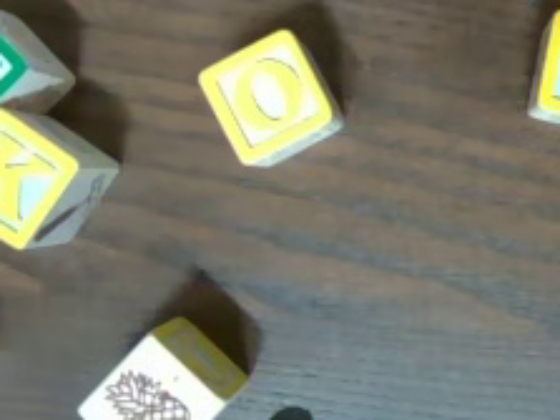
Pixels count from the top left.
Q1. Depth of the spot at pixel (420, 109) from the viewer? Roughly is fine.
A1. 10 inches

Q2. How far is the spot at pixel (508, 300) from the spot at pixel (420, 109)? Roughly is fine.
A2. 3 inches

Q3. Where along the depth axis is the spot at pixel (337, 204), counting from the camera? Roughly is fine.
A3. 10 inches

Q4. Let me know the depth of the spot at pixel (508, 300). Roughly is fine.
A4. 10 inches

Q5. Could you work out the distance between the spot at pixel (11, 109) and the spot at pixel (393, 129)? Roughly is fine.
A5. 4 inches

Q6. What distance separates the spot at pixel (393, 129) from the camera? Roughly is fine.
A6. 10 inches

Q7. Tell me how far into the scene the spot at pixel (433, 31) sits, measured from the camera. Roughly is fine.
A7. 10 inches

